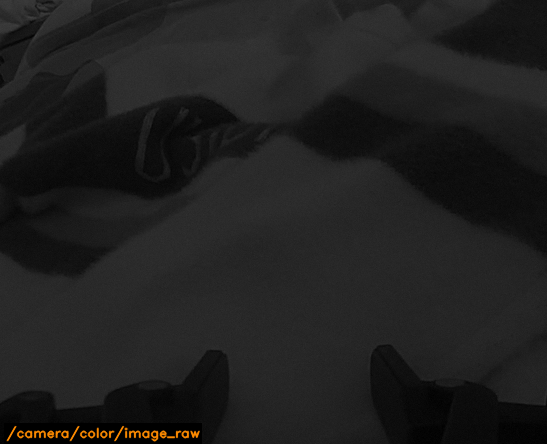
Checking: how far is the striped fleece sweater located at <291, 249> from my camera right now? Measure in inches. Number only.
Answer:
7.5
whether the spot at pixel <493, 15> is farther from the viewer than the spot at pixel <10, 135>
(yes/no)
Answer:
no
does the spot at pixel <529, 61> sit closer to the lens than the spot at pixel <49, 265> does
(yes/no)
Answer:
yes
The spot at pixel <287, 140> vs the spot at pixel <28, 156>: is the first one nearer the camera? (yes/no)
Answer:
yes
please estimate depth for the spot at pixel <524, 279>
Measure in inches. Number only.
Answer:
6.2
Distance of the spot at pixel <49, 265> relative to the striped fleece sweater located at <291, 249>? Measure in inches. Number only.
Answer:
6.9
